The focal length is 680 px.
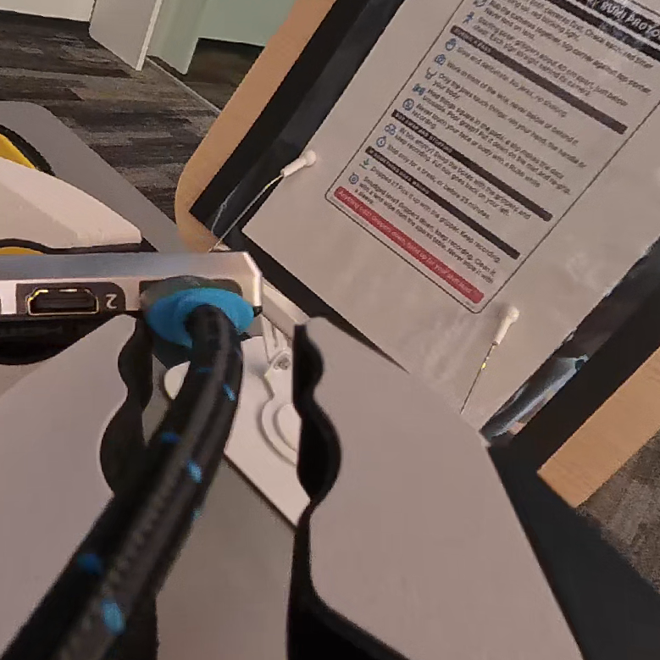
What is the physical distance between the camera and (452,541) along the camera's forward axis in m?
0.081

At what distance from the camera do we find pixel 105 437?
0.091 m

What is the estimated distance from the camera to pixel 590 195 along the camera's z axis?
40.8cm

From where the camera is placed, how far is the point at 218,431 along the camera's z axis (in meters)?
0.091

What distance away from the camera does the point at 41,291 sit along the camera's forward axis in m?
0.140

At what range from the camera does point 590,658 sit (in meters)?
0.070

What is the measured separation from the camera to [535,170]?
16.44 inches

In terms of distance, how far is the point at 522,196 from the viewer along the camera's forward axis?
0.420 m
